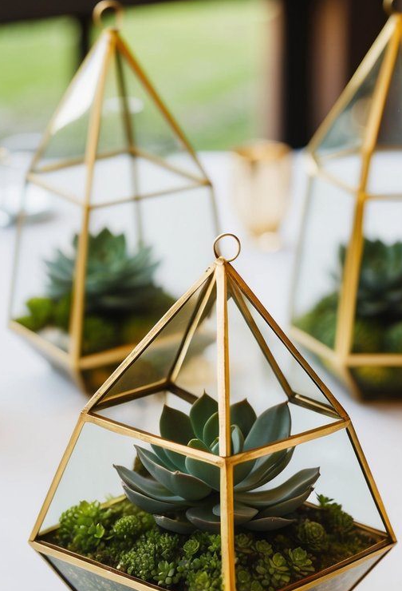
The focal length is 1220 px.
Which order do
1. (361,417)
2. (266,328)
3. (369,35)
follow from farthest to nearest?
(369,35), (361,417), (266,328)

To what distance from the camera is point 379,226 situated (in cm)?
127

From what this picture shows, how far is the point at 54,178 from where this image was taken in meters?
1.31

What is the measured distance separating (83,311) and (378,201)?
33cm

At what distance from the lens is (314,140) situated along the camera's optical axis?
139 centimetres

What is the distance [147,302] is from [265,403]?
429mm

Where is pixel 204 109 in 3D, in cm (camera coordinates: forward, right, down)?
(404, 1, -62)

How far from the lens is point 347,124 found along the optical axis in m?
1.32

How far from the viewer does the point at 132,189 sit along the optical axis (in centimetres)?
130

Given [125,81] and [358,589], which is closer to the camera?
[358,589]

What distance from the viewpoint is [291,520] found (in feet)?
2.67

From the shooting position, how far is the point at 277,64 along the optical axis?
393 centimetres

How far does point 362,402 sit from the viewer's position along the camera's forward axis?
1274mm

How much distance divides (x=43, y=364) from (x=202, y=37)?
2.60m

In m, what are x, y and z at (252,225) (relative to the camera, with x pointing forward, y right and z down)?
(1.71, 0.07, -0.10)

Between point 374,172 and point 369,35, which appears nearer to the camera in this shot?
point 374,172

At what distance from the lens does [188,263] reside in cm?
132

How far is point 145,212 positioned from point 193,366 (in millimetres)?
389

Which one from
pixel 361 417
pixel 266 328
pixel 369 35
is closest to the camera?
pixel 266 328

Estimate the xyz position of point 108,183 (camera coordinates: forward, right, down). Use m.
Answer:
(1.28, -0.10, -0.12)

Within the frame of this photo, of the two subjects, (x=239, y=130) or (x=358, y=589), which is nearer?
(x=358, y=589)

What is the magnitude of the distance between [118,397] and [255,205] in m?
0.86

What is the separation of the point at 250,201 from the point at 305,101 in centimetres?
237
